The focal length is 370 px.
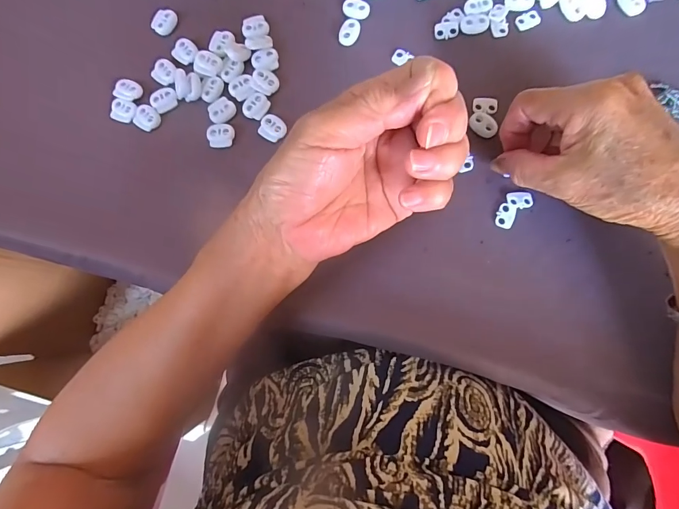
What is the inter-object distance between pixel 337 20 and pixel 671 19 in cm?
26.0

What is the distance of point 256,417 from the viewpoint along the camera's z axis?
296 mm

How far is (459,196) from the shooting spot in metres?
0.282

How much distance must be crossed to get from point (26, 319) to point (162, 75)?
541mm

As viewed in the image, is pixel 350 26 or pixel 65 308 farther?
pixel 65 308

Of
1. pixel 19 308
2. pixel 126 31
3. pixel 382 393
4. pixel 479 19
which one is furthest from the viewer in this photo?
pixel 19 308

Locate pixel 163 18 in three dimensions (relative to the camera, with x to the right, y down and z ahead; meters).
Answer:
(-0.151, -0.203, 0.320)

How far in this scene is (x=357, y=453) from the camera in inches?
9.37

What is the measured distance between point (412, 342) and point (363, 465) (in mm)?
91

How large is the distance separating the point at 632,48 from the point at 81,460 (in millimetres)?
484

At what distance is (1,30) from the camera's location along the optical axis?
391 mm

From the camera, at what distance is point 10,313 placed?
58.7 centimetres

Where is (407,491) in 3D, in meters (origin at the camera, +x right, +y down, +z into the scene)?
(0.038, 0.133, 0.207)

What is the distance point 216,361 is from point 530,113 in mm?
252

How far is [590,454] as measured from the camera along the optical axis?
319mm

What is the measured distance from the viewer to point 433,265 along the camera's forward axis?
27.8cm

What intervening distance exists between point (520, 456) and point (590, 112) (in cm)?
21.9

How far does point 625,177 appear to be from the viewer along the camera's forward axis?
0.202 metres

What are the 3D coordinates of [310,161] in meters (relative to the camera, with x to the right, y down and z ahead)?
(-0.014, -0.045, 0.178)

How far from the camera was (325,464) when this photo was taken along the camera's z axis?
0.234 meters

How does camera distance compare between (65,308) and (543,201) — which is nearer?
(543,201)

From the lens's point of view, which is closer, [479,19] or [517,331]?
[517,331]

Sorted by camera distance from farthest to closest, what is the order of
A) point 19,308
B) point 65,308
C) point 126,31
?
point 65,308 > point 19,308 > point 126,31
